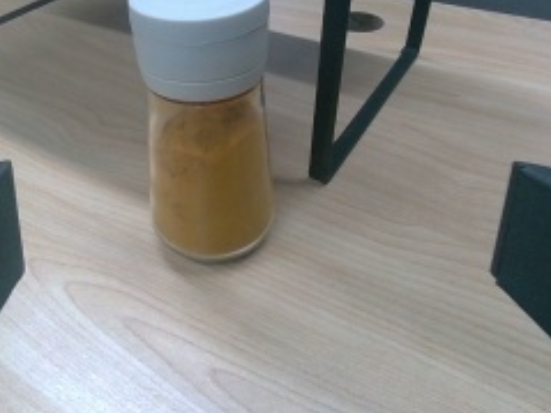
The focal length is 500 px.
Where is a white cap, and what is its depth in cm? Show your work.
Location: (199, 10)
Edge pixels: (134, 35), (266, 35)
Size in pixels = 266 - 134 = 132 px
Real size ≈ 5.7 cm
Distance from the camera = focal length * real size / size in pixels = 500 * 5.7 / 132 = 21.6 cm
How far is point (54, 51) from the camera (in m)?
0.523
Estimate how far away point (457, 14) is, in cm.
55.3
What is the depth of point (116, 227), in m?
0.317
